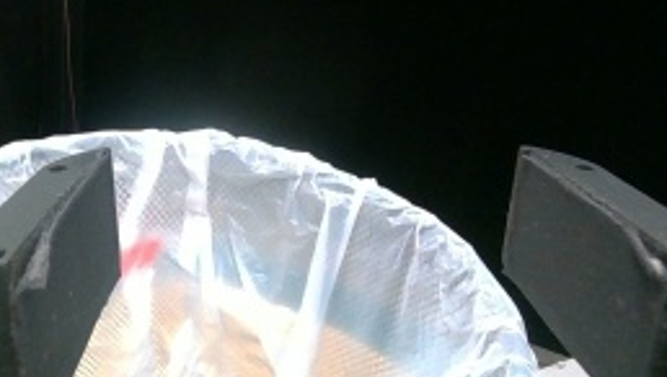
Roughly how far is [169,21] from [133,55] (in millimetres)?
157

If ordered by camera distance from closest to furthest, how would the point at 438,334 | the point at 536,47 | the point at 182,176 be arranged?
the point at 438,334, the point at 182,176, the point at 536,47

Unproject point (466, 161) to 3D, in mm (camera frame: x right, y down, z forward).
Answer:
(290, -63, 1294)

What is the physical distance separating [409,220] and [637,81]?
3.410 ft

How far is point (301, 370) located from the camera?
1.007ft

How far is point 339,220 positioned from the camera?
0.281 meters

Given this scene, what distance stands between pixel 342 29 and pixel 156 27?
1.704ft

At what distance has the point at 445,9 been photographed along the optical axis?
3.881 ft

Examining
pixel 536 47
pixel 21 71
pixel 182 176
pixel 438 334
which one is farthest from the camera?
pixel 21 71

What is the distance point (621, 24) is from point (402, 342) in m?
1.039

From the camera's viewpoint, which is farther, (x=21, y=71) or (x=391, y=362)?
(x=21, y=71)

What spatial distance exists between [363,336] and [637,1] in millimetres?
1038

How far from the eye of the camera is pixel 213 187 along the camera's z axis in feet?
0.970

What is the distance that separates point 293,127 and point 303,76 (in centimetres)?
13.6

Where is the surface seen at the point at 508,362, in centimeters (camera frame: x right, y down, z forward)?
(5.3, 5.4, 18.7)

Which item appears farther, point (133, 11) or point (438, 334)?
point (133, 11)

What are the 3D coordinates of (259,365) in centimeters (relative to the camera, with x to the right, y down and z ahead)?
(-4.3, 10.1, 32.5)

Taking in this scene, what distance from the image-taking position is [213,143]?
0.292m

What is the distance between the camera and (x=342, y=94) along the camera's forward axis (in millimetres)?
1331

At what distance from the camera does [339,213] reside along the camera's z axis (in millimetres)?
280

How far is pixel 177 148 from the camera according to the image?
0.286 metres

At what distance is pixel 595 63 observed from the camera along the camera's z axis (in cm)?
113.5

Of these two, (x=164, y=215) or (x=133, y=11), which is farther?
(x=133, y=11)
